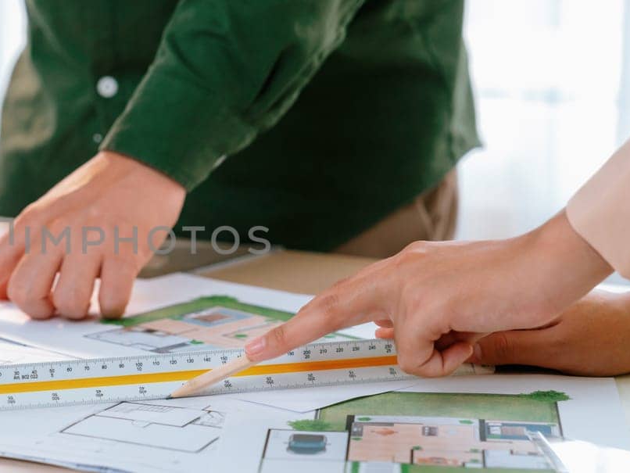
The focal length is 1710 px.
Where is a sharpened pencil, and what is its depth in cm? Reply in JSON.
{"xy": [212, 377], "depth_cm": 91.6}
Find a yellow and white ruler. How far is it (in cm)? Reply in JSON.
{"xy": [166, 374], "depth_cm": 93.6}
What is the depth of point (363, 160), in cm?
134.3
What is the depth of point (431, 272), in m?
0.889
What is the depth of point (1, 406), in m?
0.905
